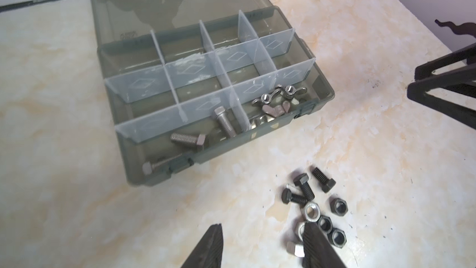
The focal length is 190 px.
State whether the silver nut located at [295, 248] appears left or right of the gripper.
Right

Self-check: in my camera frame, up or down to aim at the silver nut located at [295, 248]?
Down

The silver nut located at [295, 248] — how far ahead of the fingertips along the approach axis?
About 3.2 inches

